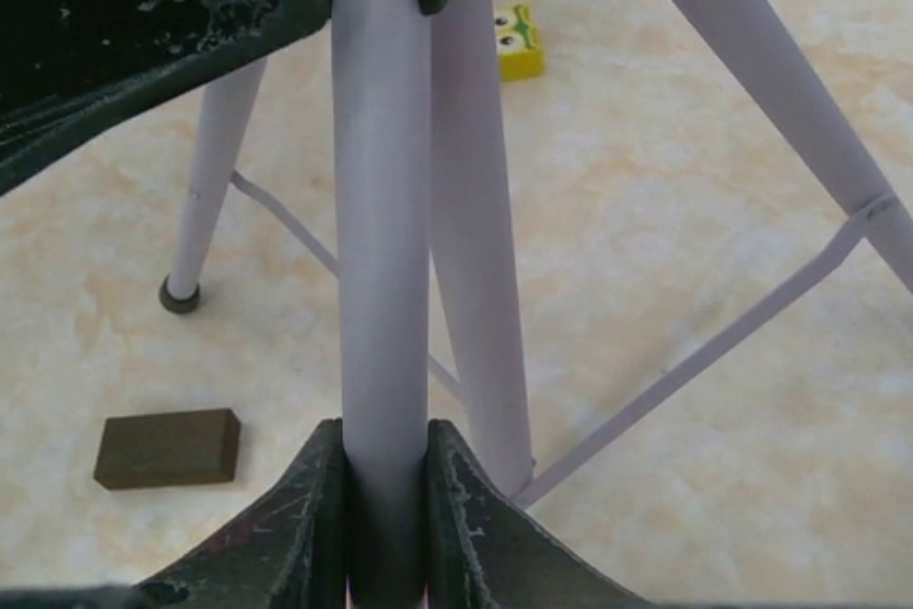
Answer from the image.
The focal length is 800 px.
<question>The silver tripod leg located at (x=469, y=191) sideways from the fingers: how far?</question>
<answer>right 15 mm</answer>
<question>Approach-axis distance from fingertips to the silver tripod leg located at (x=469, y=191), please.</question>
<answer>roughly 45 mm</answer>
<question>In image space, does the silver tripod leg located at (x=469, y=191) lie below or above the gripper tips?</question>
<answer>above</answer>
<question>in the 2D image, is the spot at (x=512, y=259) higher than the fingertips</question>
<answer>yes</answer>
